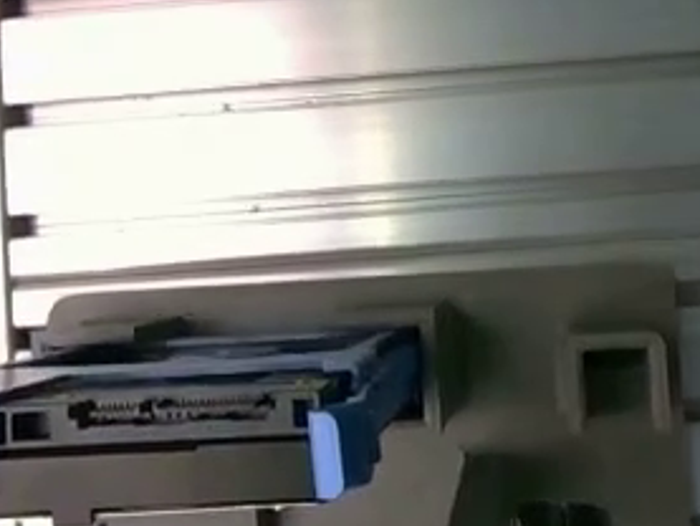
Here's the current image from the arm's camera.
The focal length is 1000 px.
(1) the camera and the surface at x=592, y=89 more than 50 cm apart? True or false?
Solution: False.
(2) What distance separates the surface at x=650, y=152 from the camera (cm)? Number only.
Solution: 33.4
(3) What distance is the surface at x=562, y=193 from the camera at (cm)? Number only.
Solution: 34.0
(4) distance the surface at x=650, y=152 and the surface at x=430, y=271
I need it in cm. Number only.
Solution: 8.7
